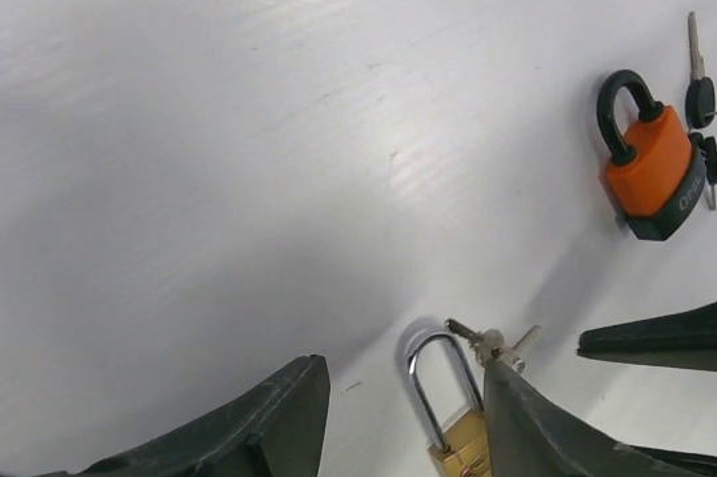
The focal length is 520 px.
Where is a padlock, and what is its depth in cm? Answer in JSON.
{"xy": [656, 167], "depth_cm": 22.0}
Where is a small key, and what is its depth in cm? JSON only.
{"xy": [700, 104], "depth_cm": 25.8}
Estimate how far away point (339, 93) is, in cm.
14.6
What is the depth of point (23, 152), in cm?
10.6
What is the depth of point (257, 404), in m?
0.102
